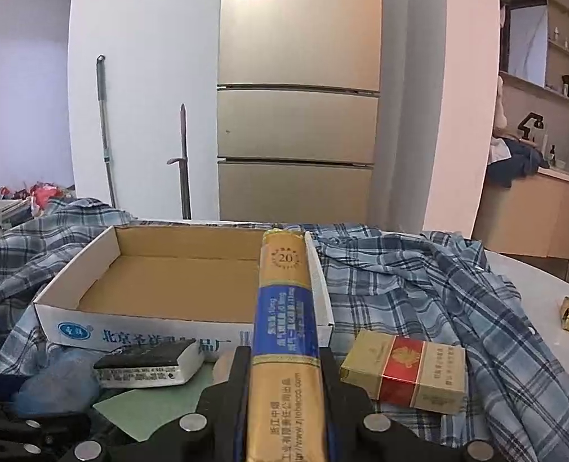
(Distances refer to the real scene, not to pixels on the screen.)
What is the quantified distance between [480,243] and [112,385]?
470 mm

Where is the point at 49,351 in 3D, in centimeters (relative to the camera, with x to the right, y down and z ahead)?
(-19.3, 9.4, 22.3)

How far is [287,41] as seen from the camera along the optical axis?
38.92 inches

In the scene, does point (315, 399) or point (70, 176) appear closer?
point (315, 399)

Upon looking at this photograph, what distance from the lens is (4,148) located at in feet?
7.41

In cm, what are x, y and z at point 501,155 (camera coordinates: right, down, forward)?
(86.3, -32.6, 117.2)

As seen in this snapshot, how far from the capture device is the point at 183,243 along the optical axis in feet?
1.32

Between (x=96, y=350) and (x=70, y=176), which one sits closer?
(x=96, y=350)

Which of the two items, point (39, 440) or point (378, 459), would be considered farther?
point (39, 440)

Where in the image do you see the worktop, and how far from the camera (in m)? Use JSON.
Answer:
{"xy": [556, 286], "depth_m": 0.396}

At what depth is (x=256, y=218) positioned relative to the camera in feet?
3.97

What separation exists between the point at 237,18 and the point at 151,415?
1126 mm

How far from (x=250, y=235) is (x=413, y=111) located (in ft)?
4.20

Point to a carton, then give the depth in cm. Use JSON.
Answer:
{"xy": [285, 371], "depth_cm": 8.4}

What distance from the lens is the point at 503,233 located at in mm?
1289

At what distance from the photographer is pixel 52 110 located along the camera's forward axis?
2.76 m

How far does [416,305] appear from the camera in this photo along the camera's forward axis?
1.096 ft

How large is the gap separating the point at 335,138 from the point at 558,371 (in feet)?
3.27

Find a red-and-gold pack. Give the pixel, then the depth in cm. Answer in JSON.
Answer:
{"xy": [409, 371], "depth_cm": 21.0}

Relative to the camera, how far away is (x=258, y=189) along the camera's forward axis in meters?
1.17
